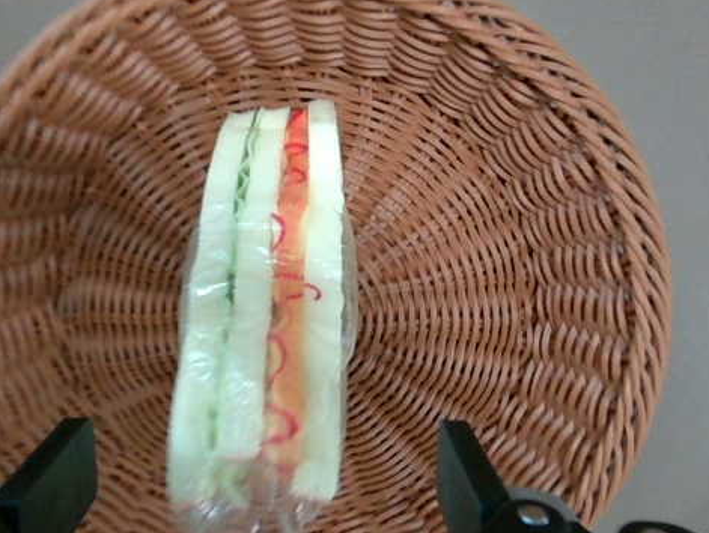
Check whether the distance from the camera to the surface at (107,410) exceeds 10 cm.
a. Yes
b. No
a.
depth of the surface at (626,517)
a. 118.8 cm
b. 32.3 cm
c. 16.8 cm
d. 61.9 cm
b.
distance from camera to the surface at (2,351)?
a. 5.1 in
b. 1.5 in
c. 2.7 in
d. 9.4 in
d.
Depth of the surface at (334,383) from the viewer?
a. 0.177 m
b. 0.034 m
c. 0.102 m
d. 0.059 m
a.
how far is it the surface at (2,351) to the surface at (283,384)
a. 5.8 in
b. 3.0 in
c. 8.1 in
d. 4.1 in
a.
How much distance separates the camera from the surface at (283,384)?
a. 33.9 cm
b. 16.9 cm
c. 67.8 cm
b.
